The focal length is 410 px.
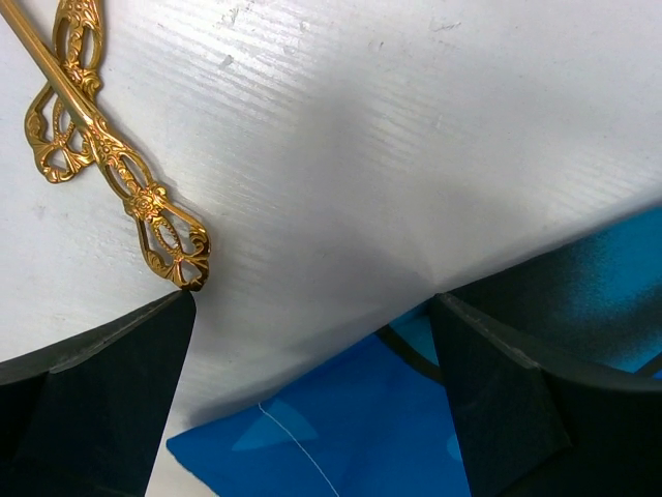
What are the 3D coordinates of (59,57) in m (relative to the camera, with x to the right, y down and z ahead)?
(-0.083, -0.061, 0.124)

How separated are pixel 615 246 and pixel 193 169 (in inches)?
5.89

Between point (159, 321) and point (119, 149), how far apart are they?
58mm

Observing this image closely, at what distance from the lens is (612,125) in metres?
0.130

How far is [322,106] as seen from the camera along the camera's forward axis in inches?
5.11

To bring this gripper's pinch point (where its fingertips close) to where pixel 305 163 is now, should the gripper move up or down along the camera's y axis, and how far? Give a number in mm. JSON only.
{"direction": "up", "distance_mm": 48}

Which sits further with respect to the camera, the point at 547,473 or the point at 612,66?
the point at 612,66

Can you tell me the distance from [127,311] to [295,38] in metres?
0.114

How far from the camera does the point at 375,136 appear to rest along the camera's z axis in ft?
0.434

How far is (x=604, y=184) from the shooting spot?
137mm

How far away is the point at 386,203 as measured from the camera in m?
0.139

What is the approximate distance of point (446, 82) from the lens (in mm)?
127

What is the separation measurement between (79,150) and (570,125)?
6.40 inches

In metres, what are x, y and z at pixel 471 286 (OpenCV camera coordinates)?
(0.053, 0.011, 0.147)

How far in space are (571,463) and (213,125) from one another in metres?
0.127

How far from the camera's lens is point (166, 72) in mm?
127

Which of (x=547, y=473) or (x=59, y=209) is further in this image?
(x=59, y=209)

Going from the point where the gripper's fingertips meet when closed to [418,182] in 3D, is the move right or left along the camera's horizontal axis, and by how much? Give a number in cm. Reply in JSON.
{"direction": "right", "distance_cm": 3.7}

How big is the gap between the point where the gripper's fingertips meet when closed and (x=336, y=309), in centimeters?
1.0

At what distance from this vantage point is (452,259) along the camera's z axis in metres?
0.146

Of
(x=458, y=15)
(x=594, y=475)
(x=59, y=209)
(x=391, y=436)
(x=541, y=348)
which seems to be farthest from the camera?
(x=391, y=436)

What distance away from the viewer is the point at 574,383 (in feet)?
0.216

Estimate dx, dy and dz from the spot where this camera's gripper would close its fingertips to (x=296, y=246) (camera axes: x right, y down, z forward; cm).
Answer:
(-0.5, -2.0, -0.5)

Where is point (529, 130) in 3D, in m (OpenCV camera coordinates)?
(0.066, -0.041, 0.131)

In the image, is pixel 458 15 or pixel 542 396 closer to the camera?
pixel 542 396

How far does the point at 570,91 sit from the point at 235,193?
0.374 feet

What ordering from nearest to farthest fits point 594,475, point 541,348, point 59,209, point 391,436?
1. point 594,475
2. point 541,348
3. point 59,209
4. point 391,436
